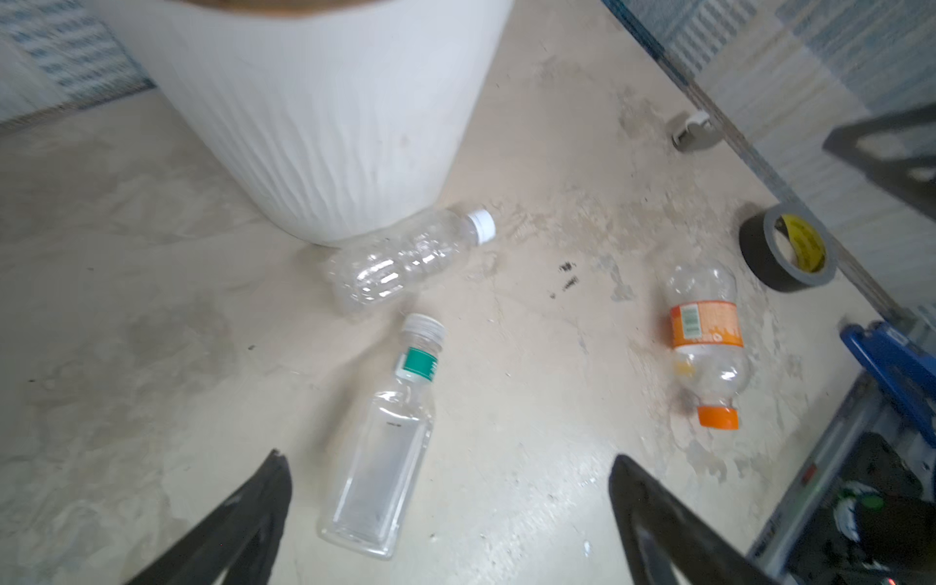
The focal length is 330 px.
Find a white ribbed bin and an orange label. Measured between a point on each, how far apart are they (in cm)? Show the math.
White ribbed bin: at (326, 102), depth ~ 15.4 cm
Orange label: at (707, 320), depth ~ 32.3 cm
Gap in the image plane ~ 33.2 cm
Depth gap = 32.3 - 15.4 = 16.9 cm
Straight-line distance = sqrt(gap in the image plane**2 + depth gap**2) = sqrt(33.2**2 + 16.9**2) = 37.3 cm
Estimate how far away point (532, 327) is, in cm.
34.4
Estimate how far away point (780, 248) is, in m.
0.442
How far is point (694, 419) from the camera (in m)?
0.346
